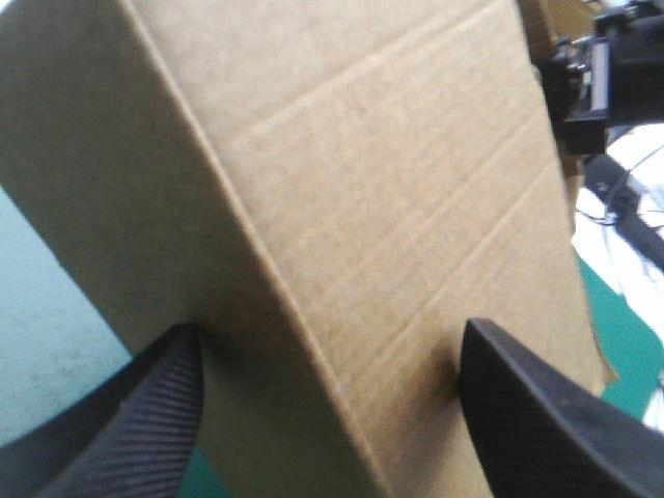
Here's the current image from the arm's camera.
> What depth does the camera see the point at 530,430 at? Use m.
0.08 metres from the camera.
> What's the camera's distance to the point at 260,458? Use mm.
Roughly 144 millimetres.
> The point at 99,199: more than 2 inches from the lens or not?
Yes
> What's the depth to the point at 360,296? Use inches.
Close to 4 inches.
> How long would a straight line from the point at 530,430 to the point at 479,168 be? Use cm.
approx 8 centimetres
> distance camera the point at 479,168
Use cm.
Around 14 centimetres.
